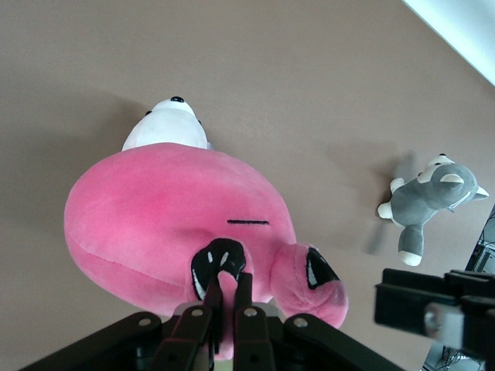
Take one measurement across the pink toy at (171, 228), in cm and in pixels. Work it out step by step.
Real span ≈ 15.1 cm
Opposite edges: (65, 222), (295, 237)
Span in pixels = √((295 - 65)² + (237 - 222)²) = 230 px
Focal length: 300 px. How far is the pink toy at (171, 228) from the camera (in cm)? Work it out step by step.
Distance = focal length · real span / span in pixels = 300 · 15.1 / 230 = 19.7 cm
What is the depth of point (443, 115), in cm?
78.6
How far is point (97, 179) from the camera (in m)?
0.205
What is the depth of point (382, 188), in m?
0.745
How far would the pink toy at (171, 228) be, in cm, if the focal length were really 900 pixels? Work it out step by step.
Distance = focal length · real span / span in pixels = 900 · 15.1 / 230 = 59.1 cm
